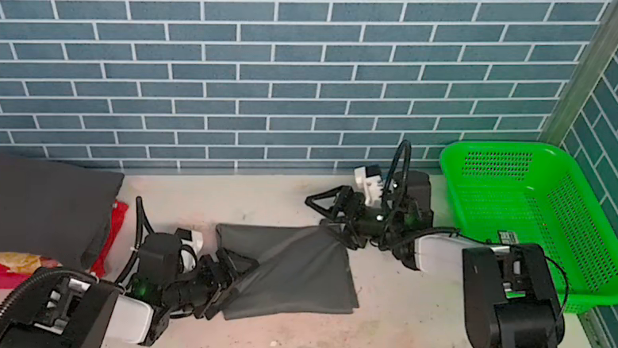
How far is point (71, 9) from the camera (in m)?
0.981
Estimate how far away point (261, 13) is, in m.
0.990
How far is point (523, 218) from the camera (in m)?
1.158
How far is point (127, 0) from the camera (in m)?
0.976
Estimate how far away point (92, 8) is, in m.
0.980
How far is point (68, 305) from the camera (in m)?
0.635
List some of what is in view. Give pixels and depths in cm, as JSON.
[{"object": "folded dark grey t shirt", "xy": [19, 203], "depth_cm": 100.6}]
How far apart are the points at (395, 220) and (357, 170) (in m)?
0.169
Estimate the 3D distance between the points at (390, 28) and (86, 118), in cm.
60.4
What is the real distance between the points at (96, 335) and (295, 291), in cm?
50.0
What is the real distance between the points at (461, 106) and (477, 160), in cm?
11.6
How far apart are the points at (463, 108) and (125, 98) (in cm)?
66.3
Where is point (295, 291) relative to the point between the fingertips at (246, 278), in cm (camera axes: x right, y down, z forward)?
8.7, 2.5, 1.5
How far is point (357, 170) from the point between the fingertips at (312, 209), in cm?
11.1
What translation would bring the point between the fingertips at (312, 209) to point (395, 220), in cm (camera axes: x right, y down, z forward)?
11.7, 2.2, -14.6
